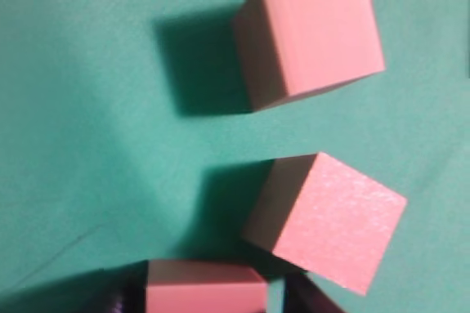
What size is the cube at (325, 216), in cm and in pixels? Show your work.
True size ≈ 4.0 cm
Endpoints: (263, 187), (386, 244)
Size in pixels = √((386 − 263)² + (244 − 187)²) = 136 px
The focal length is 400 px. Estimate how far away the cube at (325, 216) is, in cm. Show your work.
Depth = focal length × true size / size in pixels = 400 × 4.0 / 136 = 11.8 cm
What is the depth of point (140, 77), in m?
0.13
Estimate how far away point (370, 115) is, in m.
0.14
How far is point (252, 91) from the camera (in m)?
0.13
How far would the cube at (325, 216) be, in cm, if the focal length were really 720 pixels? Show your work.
Depth = focal length × true size / size in pixels = 720 × 4.0 / 136 = 21.2 cm
